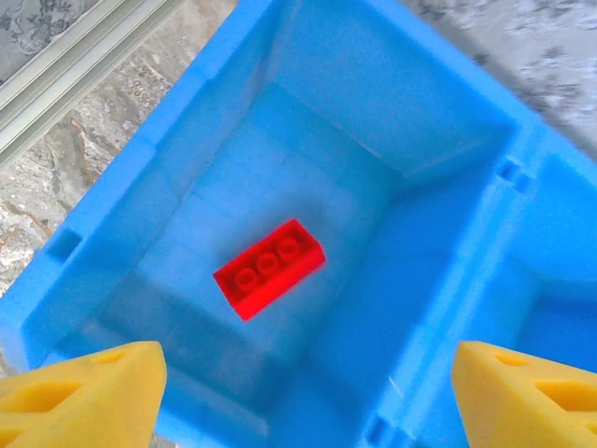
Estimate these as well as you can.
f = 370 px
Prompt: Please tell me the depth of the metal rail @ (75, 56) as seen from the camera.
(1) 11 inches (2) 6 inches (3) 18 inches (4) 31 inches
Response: (1) 11 inches

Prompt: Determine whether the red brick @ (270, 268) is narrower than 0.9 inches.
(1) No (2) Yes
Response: (1) No

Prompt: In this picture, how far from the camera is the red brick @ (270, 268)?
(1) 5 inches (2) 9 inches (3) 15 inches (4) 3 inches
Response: (2) 9 inches

